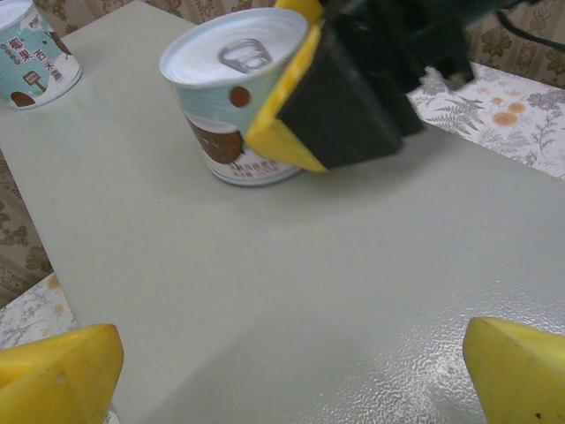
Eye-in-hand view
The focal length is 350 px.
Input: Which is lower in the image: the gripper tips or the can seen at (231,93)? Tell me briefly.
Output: In the image, the gripper tips appear lower than the can seen at (231,93).
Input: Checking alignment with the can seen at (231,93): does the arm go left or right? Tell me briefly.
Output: Confirmed: left.
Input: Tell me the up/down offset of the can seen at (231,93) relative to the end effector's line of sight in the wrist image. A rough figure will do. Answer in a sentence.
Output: Moving 5 cm up aligns it.
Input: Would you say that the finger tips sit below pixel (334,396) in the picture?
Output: No.
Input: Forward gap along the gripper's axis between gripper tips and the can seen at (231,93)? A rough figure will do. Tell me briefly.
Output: About 9 cm.
